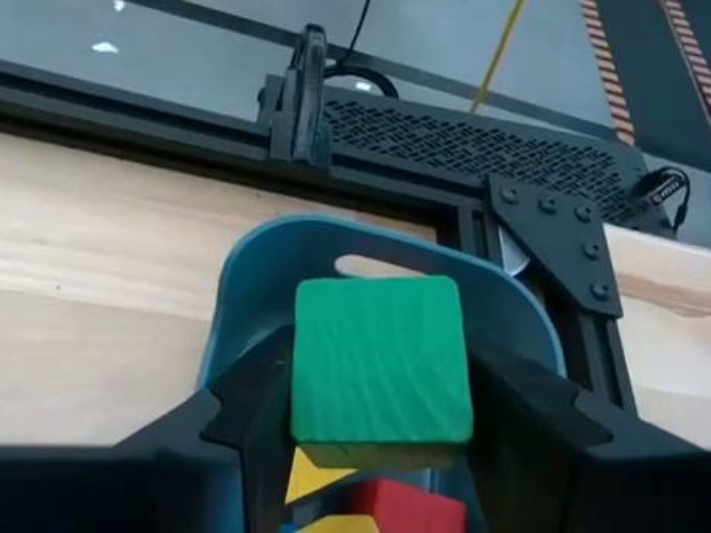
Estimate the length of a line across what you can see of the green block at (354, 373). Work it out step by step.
True size: about 2.9 cm
Edge pixels: (292, 373), (468, 373)
Apparent size = 468 - 292 = 176 px
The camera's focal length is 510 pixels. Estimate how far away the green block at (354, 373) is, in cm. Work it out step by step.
Distance from the camera = focal length * true size / apparent size = 510 * 2.9 / 176 = 8.4 cm
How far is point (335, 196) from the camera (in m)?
0.223
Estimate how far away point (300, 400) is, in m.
0.084
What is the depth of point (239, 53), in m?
1.451
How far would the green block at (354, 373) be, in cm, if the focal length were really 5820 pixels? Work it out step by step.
Distance from the camera = focal length * true size / apparent size = 5820 * 2.9 / 176 = 95.9 cm
